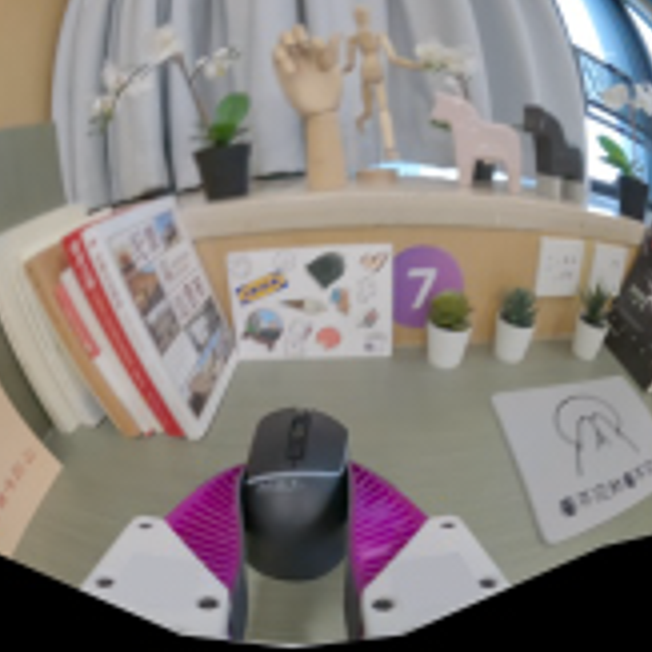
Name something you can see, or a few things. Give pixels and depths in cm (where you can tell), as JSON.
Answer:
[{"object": "grey-green table", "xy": [446, 438], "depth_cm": 33.1}, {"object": "white printed sheet", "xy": [606, 450]}, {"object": "purple card", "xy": [422, 282], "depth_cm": 43.8}, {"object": "dark grey computer mouse", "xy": [294, 486], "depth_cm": 12.2}]

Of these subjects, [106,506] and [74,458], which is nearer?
[106,506]

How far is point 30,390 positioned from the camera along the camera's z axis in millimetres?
304

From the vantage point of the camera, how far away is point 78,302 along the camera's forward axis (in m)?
0.268

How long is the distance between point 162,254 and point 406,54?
2.373ft

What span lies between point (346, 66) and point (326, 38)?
0.494 ft

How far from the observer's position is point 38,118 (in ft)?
1.620

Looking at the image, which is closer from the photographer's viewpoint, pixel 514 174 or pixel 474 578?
pixel 474 578

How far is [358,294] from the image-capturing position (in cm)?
43.8

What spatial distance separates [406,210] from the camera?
1.300ft

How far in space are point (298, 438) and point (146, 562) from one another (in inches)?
3.40

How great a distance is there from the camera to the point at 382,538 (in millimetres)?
93

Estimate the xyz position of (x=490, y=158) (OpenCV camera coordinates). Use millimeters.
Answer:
(244, -242, 425)

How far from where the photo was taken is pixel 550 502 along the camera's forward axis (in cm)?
23.7

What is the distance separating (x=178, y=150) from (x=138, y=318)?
0.507 m

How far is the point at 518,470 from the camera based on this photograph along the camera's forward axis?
0.280m

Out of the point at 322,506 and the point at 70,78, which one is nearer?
the point at 322,506

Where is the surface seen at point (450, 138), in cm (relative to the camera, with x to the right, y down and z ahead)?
(30.4, -44.2, 70.6)
